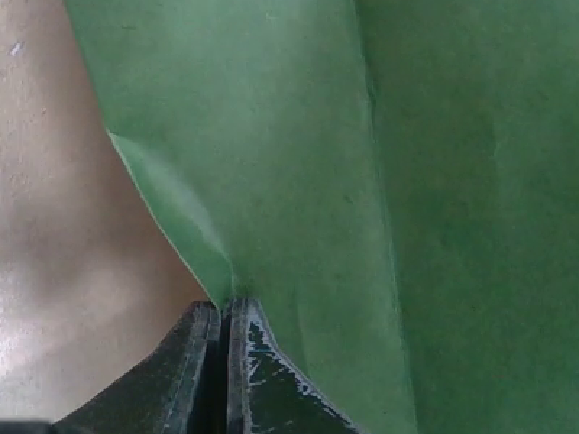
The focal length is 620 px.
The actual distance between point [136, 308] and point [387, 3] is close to 0.120m.
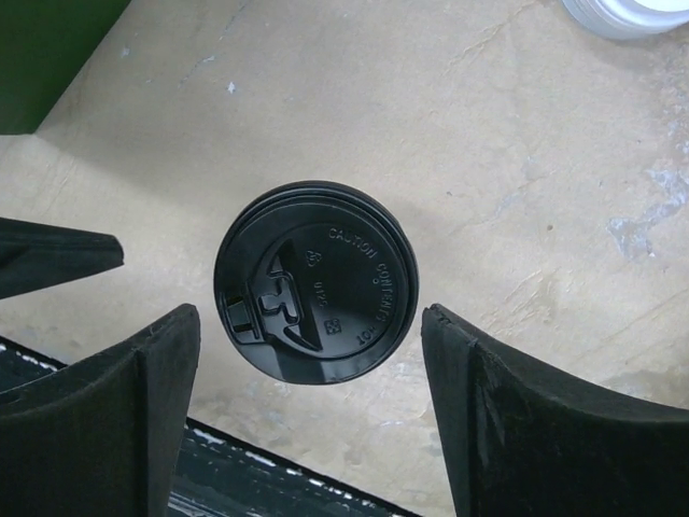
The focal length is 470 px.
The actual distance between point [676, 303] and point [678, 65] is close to 0.147m.
